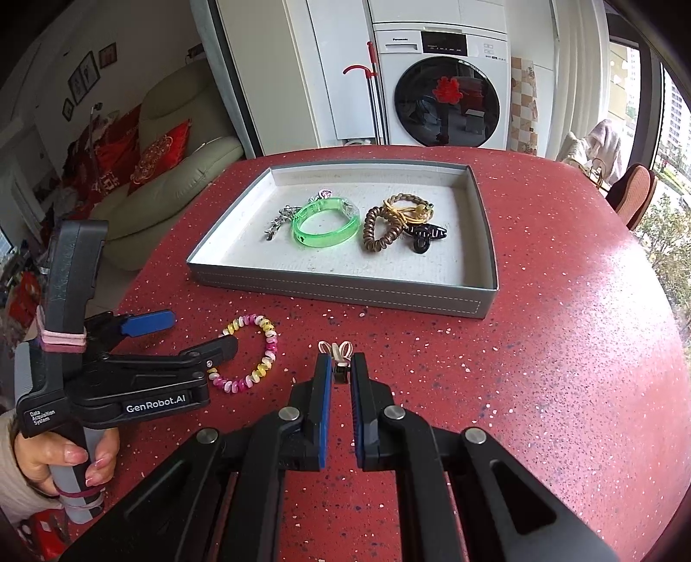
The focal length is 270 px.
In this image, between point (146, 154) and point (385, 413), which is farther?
point (146, 154)

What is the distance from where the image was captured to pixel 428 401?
161 mm

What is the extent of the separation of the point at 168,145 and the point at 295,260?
1.347m

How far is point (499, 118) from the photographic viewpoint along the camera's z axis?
85.1 cm

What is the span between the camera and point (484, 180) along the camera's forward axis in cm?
31.6

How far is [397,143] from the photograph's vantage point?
1.113 m

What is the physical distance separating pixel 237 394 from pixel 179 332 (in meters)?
0.106

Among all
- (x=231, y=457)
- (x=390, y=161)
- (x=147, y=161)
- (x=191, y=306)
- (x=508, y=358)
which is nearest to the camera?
(x=231, y=457)

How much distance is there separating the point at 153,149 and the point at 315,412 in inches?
63.05

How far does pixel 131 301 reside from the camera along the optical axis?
0.964ft

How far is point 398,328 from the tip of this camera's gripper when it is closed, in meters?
0.085

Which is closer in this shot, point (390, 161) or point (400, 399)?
point (400, 399)

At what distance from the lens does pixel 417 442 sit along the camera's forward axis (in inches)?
2.38

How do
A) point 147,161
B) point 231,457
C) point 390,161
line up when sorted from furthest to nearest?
point 147,161, point 390,161, point 231,457

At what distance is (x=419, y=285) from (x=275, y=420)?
0.452 ft

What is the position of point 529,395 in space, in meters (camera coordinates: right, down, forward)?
(0.136, 0.071, 0.143)

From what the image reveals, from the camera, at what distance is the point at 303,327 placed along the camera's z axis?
0.708ft

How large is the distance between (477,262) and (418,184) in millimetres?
157

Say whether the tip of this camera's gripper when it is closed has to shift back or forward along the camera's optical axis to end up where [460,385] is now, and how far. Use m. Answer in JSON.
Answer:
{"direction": "forward", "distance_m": 0.033}

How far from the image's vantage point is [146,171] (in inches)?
39.16

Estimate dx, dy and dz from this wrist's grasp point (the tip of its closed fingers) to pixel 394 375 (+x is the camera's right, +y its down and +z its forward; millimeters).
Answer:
(38, 19, 48)

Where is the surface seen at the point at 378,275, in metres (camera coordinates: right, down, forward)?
(0.036, -0.018, 0.232)

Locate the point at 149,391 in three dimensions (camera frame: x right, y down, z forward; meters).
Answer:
(-0.099, 0.050, 0.107)

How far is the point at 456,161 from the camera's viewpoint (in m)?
0.361

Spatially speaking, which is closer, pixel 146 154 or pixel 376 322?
pixel 376 322

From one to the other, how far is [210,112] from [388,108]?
915 mm

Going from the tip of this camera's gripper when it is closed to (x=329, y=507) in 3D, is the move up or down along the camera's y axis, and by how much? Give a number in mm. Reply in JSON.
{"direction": "down", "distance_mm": 95}
